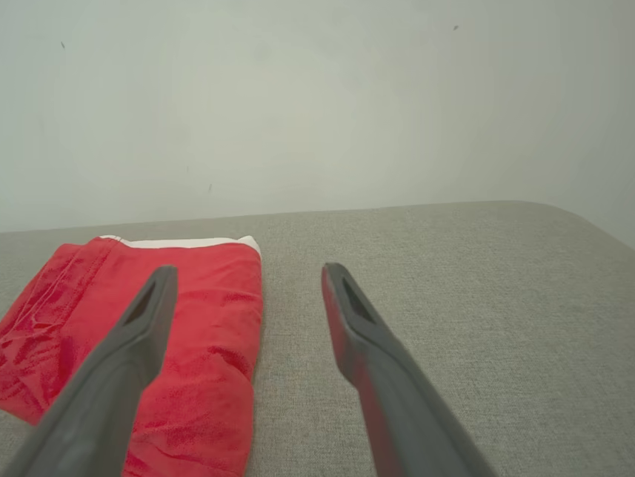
What is the distance between the camera and the spot at pixel (196, 100)?
Around 22.2 inches.
In the actual world, the spot at pixel (442, 183) is how far from the spot at pixel (616, 10)?
Around 12.1 inches.
If I'm looking through this camera, how far away is the spot at pixel (442, 183)?
Around 25.2 inches.
